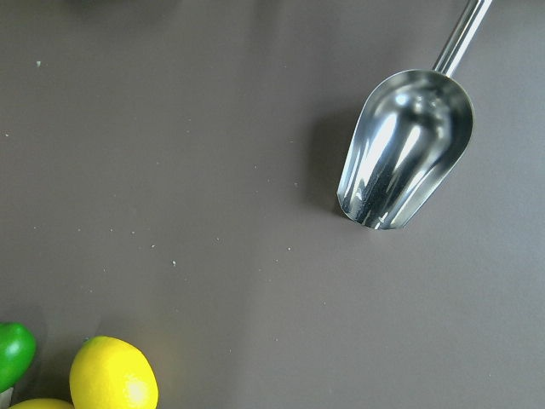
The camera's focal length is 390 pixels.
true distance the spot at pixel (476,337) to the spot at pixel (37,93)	497 millimetres.
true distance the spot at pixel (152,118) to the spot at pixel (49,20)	159 millimetres.
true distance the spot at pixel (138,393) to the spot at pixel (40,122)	285 millimetres.
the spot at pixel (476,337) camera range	363 millimetres.
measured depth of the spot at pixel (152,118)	399 millimetres.
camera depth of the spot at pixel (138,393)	330 millimetres.
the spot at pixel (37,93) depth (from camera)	409 millimetres.
